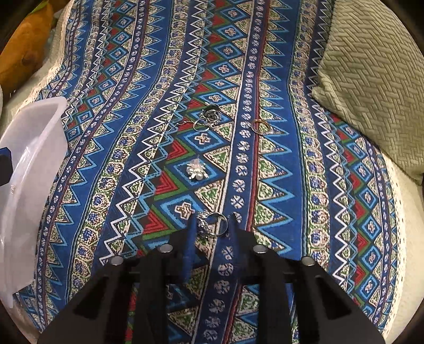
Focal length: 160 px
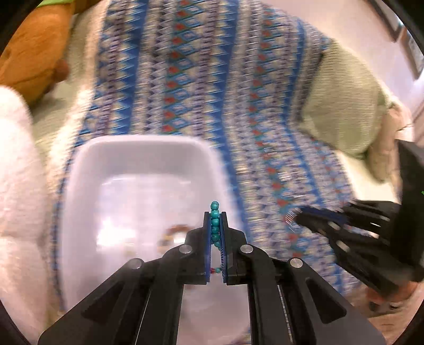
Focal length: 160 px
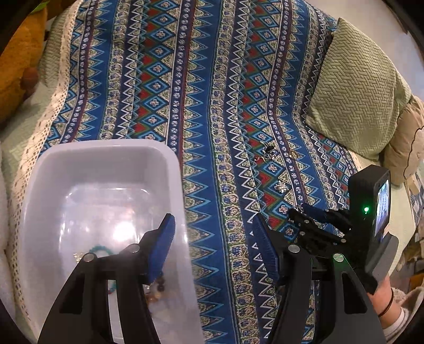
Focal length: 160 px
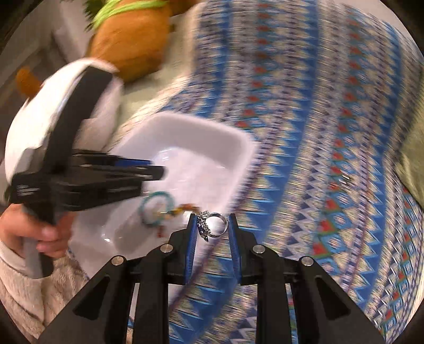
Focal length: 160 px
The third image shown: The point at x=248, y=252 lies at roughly 19.4 cm from the camera.
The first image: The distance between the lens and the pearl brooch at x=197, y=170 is 14.4 cm.
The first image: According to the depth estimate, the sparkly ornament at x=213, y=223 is 12.4 cm from the camera.
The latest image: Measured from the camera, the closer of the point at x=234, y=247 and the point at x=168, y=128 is the point at x=234, y=247.
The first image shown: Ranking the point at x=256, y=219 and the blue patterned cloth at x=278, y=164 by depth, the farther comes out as the blue patterned cloth at x=278, y=164.
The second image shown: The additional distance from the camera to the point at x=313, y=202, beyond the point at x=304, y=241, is 5.2 cm.
